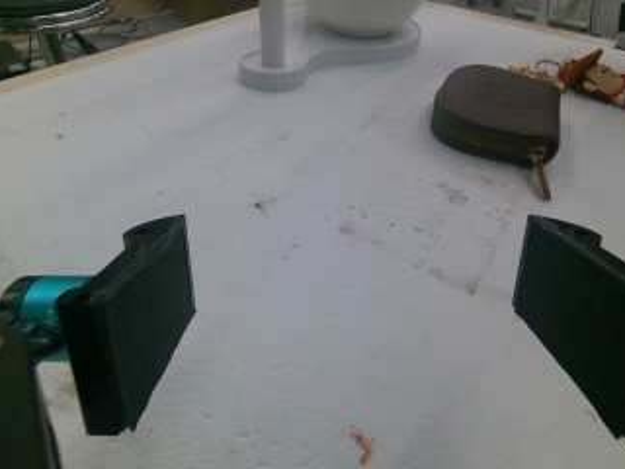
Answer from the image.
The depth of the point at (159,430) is fourteen centimetres.
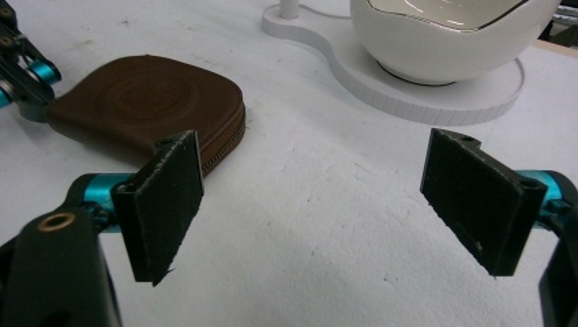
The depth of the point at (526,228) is seven centimetres.
